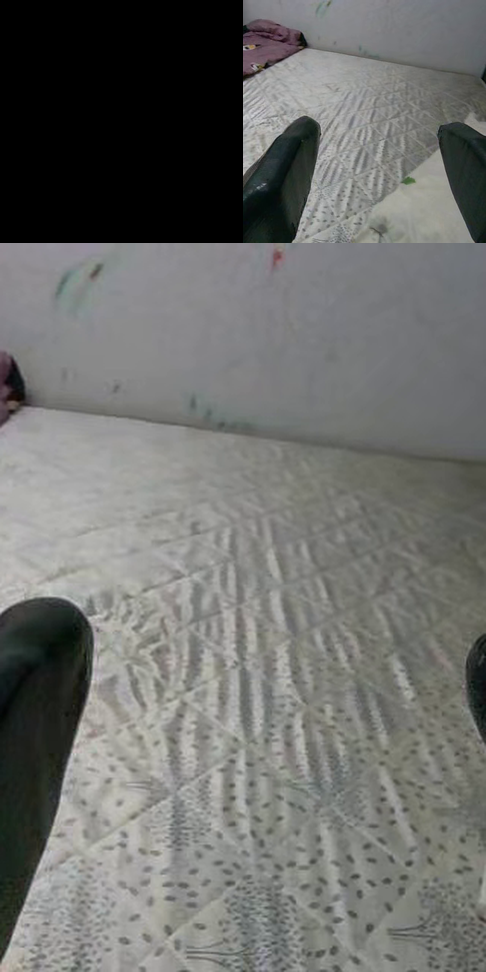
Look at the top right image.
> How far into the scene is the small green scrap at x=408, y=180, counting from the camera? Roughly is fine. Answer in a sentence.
The small green scrap at x=408, y=180 lies at roughly 46 centimeters from the camera.
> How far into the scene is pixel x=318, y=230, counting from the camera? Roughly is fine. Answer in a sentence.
Pixel x=318, y=230 lies at roughly 45 centimeters from the camera.
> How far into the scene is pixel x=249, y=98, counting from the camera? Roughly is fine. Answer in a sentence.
Pixel x=249, y=98 lies at roughly 86 centimeters from the camera.
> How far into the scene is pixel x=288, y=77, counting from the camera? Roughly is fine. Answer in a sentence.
Pixel x=288, y=77 lies at roughly 107 centimeters from the camera.
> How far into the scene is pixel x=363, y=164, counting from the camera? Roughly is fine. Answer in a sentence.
Pixel x=363, y=164 lies at roughly 63 centimeters from the camera.
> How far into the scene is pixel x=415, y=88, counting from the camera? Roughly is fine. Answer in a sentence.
Pixel x=415, y=88 lies at roughly 112 centimeters from the camera.
